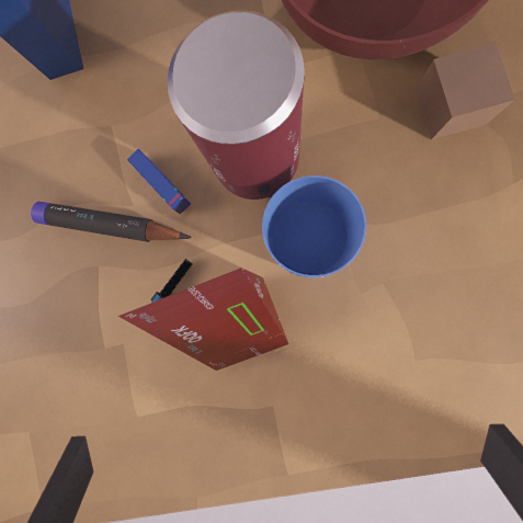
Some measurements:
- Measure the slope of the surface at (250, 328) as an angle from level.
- 68°
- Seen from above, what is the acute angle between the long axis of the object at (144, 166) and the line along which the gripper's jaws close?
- 49°
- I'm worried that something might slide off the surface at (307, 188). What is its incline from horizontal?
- 87°
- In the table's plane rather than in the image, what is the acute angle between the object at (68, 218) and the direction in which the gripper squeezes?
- 12°
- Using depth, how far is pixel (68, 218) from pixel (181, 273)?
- 9.9 cm
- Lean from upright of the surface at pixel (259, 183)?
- 0°
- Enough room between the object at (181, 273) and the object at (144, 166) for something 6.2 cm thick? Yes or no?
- No
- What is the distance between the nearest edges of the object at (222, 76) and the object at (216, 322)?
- 5.9 cm
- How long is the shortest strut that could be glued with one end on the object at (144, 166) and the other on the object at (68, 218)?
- 1.3 cm
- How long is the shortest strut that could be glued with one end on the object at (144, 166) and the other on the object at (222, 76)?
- 2.9 cm
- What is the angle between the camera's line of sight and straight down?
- 6°
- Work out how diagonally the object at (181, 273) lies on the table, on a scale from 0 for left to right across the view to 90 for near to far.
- 53°
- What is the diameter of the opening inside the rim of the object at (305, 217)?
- 6.1 cm
